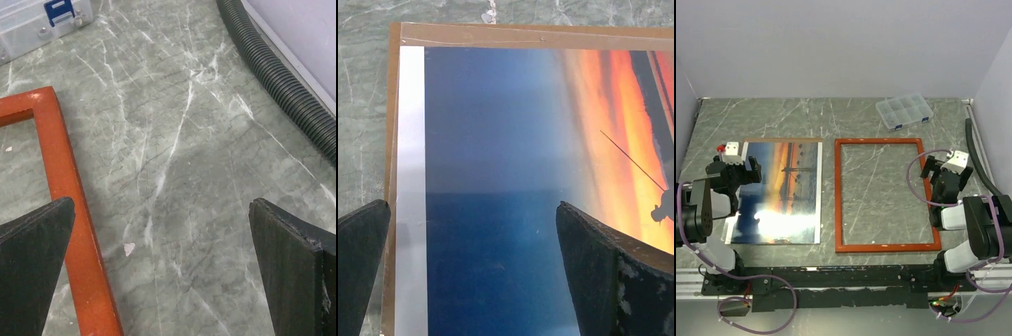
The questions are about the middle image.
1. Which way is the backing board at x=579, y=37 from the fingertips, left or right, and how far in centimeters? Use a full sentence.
For the fingers to line up with the backing board at x=579, y=37, the hand should shift 7.8 cm right.
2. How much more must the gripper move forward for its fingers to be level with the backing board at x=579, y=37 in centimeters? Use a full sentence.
To be level with the backing board at x=579, y=37, the gripper must still advance 14.4 cm.
